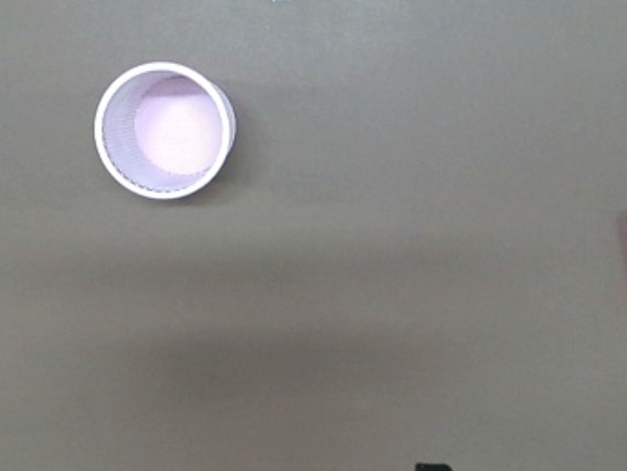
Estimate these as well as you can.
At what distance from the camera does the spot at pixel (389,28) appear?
About 54.4 cm.
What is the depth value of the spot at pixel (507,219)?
About 57.8 cm.
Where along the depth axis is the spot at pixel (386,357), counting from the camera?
About 59.7 cm.
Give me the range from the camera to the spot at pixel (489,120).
About 56.2 cm.
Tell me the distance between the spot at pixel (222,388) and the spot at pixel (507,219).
About 27.3 cm.
